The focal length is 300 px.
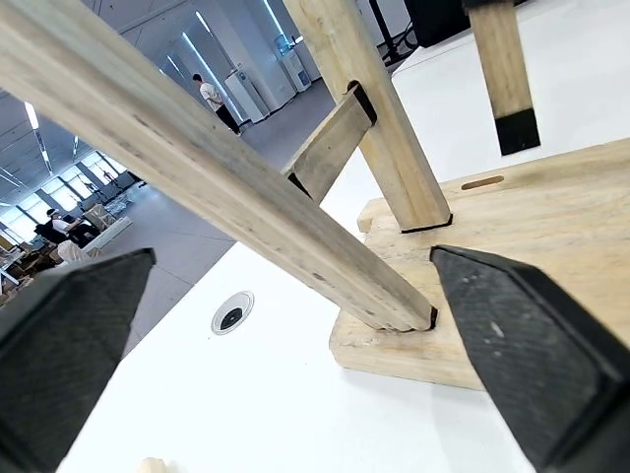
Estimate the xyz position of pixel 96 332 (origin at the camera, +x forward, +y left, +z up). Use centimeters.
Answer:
(6.9, 5.0, -1.9)

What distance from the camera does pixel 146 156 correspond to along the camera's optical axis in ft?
0.283

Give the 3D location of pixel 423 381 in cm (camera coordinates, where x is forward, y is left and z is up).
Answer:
(17.2, -6.2, -7.6)

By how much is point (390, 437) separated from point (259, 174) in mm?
150

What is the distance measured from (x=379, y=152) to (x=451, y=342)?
12.9 centimetres

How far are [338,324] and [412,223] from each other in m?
0.098

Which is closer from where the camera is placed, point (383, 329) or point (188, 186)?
point (188, 186)

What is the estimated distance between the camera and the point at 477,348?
73 millimetres

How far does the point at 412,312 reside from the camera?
151 millimetres

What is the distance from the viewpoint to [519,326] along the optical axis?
0.058 metres

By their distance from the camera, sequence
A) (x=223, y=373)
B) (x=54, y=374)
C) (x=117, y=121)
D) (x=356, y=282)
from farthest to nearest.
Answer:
1. (x=223, y=373)
2. (x=356, y=282)
3. (x=117, y=121)
4. (x=54, y=374)

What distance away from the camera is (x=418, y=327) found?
0.519ft

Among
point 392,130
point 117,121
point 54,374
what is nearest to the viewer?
point 54,374

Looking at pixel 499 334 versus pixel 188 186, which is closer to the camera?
pixel 499 334

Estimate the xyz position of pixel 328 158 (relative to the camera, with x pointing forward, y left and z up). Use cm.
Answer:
(14.2, -0.6, 4.4)

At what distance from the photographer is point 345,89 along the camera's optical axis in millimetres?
181

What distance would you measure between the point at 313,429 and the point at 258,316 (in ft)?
0.544

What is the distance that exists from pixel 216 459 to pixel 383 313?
0.571ft

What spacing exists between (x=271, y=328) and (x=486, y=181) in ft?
0.779

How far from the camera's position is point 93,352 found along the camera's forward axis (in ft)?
0.221

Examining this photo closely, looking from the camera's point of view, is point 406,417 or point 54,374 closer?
point 54,374

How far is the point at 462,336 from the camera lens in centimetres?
8.0

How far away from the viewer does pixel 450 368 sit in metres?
0.148
